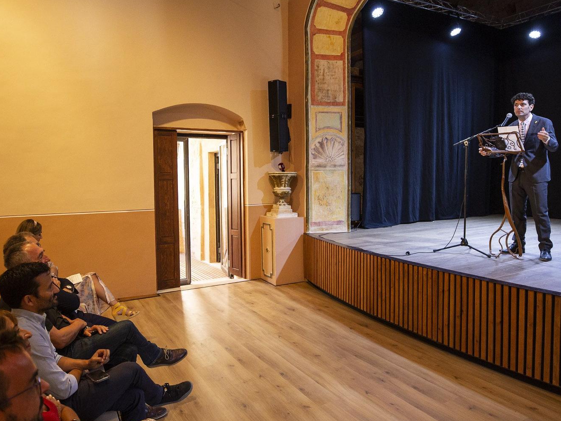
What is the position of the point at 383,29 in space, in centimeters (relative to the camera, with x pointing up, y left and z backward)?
(299, -169, -649)

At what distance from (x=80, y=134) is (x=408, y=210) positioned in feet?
17.4

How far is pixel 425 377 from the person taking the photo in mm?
3010

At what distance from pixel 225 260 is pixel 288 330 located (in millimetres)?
2895

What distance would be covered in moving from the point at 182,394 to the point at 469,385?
1.96 m

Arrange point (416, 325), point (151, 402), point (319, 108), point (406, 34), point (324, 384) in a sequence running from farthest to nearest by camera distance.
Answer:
point (406, 34)
point (319, 108)
point (416, 325)
point (324, 384)
point (151, 402)

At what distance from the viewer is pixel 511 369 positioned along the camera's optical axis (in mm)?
3006

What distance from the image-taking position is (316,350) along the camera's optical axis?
3.45 metres

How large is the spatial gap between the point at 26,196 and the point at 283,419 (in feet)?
11.7

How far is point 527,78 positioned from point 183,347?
8009 millimetres

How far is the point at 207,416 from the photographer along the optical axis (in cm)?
254

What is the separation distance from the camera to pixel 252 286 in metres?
5.36

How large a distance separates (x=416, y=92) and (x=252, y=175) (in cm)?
355

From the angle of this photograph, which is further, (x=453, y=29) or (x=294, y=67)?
(x=453, y=29)

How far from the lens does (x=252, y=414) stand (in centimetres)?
255

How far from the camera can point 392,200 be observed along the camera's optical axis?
6.85 metres

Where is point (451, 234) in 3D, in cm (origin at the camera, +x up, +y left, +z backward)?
(-32, -235, -566)

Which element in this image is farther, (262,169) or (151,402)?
(262,169)

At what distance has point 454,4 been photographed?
757 centimetres

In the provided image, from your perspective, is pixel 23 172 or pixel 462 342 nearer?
pixel 462 342

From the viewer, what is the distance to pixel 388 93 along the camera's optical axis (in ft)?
21.9

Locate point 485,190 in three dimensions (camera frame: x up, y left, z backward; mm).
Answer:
(425, -4213, -8412)

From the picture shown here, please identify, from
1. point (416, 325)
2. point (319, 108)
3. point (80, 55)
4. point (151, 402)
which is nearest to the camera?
point (151, 402)
